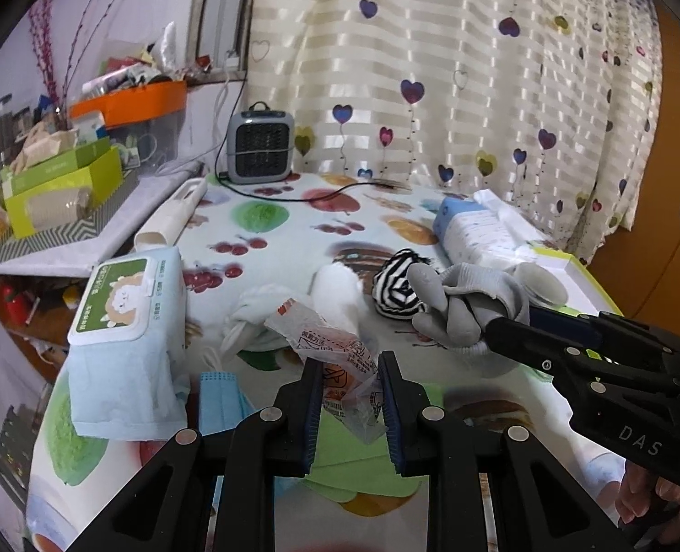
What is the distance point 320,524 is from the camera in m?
0.116

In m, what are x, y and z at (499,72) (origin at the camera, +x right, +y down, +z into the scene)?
(0.401, -0.528, 0.495)

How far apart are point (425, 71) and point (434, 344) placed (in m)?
0.633

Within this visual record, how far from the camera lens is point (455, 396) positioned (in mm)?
197

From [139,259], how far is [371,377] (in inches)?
7.87

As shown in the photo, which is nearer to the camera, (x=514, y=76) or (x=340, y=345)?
(x=340, y=345)

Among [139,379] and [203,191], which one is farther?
[203,191]

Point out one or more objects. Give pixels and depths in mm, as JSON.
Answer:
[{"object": "heater", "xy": [261, 143], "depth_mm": 431}, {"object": "fruit-print tablecloth", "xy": [276, 233], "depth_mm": 351}, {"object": "blue face mask", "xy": [219, 402], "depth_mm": 141}, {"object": "wet wipes pack", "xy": [125, 315], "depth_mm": 139}, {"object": "glove", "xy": [467, 292], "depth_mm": 136}, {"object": "white cloth", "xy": [336, 287], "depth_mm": 246}]

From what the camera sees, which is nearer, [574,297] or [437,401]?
[437,401]

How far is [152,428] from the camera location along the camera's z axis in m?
0.120

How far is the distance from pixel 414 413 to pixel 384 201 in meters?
0.438

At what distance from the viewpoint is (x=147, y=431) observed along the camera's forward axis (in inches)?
4.68

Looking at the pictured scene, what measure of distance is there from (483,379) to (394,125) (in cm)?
60.2

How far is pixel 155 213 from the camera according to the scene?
0.295m

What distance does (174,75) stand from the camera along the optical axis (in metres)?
0.449

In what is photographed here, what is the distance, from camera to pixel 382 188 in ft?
1.743

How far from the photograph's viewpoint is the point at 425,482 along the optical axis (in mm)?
141

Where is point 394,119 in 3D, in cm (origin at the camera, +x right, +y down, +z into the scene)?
(12.8, -38.1, 59.9)
